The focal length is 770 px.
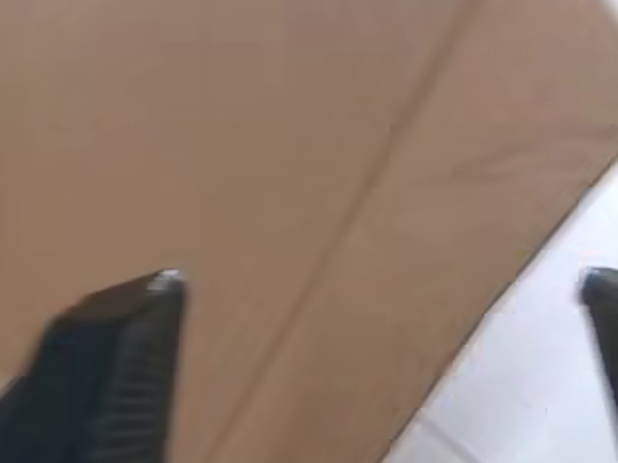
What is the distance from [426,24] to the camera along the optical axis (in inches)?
5.40

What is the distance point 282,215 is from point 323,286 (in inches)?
0.68

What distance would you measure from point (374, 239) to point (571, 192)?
1.60 inches

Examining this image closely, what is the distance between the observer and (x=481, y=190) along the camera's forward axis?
13.5 cm

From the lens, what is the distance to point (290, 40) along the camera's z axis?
0.152 m

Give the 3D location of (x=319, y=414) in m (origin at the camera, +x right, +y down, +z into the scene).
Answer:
(0.002, 0.038, 0.159)

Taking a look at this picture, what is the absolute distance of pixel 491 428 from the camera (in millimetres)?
260

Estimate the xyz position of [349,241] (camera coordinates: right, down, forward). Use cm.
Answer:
(0.8, 0.2, 15.3)

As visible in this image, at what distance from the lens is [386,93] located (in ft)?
0.472

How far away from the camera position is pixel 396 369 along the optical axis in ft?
0.486

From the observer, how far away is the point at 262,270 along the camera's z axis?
0.543 feet

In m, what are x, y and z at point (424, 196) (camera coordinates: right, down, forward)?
(0.021, -0.007, 0.143)

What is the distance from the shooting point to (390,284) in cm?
14.9

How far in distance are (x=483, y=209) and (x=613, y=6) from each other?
0.039 metres

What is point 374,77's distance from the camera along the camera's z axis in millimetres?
144
